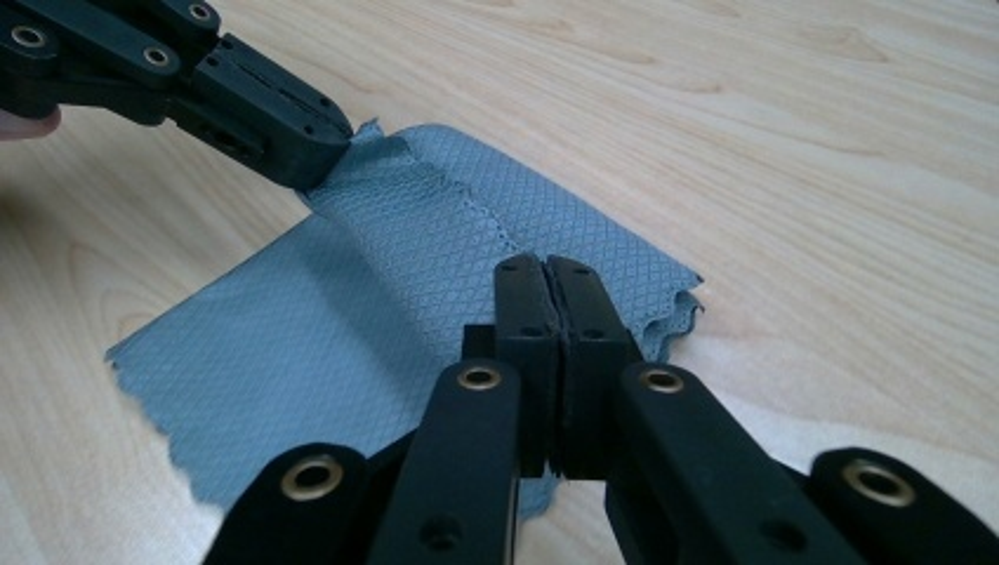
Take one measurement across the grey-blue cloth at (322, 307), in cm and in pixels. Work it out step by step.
True size: about 15.5 cm
Endpoints: (118, 378), (599, 211)
Size in pixels = sqrt((599 - 118)^2 + (378 - 211)^2) = 509 px
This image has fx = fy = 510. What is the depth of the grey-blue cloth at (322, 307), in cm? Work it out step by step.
Distance = focal length * true size / size in pixels = 510 * 15.5 / 509 = 15.5 cm
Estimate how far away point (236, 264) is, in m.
0.178
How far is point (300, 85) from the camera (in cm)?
14.3
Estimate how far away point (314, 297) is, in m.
0.169
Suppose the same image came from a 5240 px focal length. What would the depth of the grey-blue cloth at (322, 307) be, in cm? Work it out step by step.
Distance = focal length * true size / size in pixels = 5240 * 15.5 / 509 = 159.6 cm
